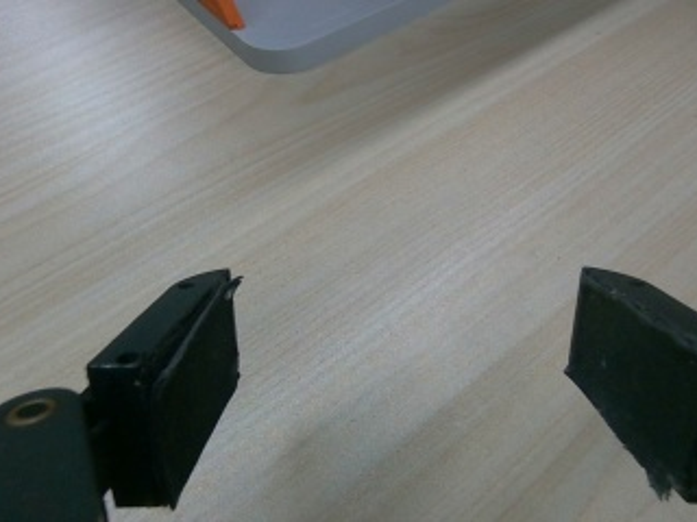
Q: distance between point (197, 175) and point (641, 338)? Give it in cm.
15.7 centimetres
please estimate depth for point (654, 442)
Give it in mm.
64 millimetres
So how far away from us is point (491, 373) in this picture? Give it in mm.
129 millimetres
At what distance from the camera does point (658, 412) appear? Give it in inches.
2.5 inches
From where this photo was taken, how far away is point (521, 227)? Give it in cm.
15.8 centimetres
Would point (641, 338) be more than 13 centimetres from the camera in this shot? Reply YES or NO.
NO
